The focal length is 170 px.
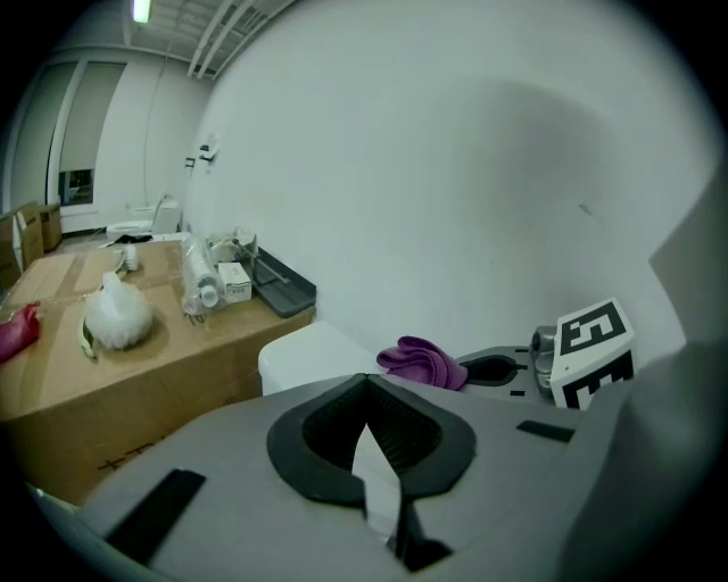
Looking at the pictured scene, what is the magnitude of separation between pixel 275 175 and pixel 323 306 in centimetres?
42.5

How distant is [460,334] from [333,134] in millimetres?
496

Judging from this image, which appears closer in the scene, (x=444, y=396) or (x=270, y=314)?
(x=444, y=396)

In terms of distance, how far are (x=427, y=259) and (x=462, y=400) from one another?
239mm

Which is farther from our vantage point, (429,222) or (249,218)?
(249,218)

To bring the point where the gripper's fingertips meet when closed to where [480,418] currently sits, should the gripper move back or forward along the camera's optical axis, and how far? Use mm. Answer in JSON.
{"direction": "back", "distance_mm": 60}

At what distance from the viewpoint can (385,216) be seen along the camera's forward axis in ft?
0.972

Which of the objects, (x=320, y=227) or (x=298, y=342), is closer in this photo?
(x=298, y=342)

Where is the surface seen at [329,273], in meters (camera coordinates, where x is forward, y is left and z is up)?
(0.383, 0.079, 0.037)

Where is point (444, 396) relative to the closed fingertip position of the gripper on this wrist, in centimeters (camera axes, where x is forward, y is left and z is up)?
(-3.9, -3.1, 0.2)

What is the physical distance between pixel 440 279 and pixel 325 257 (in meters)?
0.247

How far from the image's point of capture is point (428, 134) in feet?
0.743

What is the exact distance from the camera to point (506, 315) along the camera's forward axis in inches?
8.72

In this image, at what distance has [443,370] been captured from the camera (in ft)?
0.454

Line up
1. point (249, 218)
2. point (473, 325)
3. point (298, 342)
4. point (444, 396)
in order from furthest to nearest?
point (249, 218), point (473, 325), point (298, 342), point (444, 396)

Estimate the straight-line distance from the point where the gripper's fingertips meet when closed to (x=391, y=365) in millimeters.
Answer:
63

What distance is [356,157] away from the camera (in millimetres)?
300

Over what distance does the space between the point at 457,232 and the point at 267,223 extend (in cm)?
52.1

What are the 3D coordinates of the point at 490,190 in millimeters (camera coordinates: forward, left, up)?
(203, -191, 150)

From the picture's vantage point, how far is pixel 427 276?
10.93 inches

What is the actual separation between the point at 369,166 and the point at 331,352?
1.102 feet

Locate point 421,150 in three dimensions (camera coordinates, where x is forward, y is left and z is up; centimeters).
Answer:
(23.9, -9.8, 23.9)

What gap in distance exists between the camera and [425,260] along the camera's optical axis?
0.274 m

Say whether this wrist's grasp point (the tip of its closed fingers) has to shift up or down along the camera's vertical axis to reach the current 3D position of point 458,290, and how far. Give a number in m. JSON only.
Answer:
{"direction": "up", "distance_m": 0.052}

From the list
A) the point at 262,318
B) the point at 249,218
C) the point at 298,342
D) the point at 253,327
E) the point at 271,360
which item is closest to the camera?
the point at 271,360

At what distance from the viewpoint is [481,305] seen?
0.240 m

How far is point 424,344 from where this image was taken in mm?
165
